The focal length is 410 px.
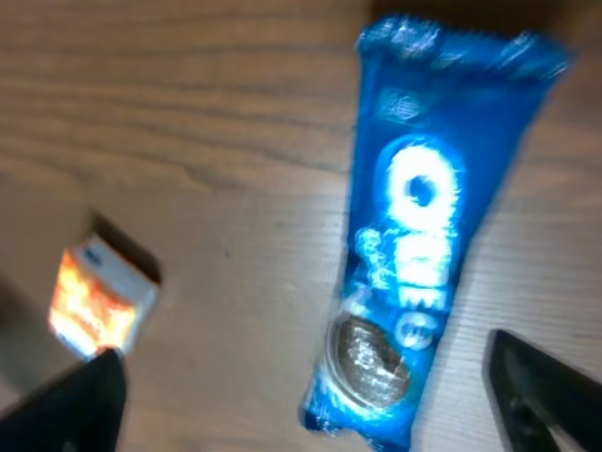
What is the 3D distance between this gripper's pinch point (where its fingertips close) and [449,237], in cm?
7.8

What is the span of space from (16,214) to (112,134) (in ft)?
0.39

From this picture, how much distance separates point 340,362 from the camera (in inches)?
7.33

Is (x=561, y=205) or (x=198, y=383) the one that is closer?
(x=561, y=205)

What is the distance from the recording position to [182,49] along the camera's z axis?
181 millimetres

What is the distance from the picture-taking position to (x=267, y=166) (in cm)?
19.0

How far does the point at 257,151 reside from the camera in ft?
0.62

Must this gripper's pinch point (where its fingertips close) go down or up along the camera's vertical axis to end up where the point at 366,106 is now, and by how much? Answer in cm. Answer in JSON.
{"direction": "up", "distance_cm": 7.6}

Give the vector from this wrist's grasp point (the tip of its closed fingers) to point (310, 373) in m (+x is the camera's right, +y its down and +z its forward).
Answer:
(0.007, 0.051, 0.142)

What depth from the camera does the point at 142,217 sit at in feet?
0.77

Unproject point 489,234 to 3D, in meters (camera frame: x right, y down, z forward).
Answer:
(0.077, 0.003, 0.167)

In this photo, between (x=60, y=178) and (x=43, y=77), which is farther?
(x=60, y=178)

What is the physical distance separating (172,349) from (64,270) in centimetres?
8.7

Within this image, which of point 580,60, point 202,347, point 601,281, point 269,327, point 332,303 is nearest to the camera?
point 580,60

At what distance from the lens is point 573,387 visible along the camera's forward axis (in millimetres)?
68

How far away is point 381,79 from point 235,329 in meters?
0.17

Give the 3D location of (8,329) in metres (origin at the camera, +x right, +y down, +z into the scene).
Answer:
(-0.253, 0.090, 0.346)

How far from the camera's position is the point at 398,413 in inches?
7.26

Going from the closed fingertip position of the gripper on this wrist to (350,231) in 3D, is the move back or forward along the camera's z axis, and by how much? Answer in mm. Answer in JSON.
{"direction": "forward", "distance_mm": 71}

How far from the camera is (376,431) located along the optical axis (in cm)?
19.3

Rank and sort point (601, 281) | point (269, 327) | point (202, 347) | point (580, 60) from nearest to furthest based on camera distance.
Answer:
point (580, 60) < point (601, 281) < point (269, 327) < point (202, 347)

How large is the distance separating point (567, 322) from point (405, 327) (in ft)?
0.22

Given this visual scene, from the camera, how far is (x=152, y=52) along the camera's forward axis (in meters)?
0.19

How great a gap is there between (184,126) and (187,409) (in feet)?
0.69

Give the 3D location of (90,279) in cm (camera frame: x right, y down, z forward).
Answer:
(-11.8, 3.0, 22.7)

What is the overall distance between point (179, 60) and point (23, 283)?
234 millimetres

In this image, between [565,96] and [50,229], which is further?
[50,229]
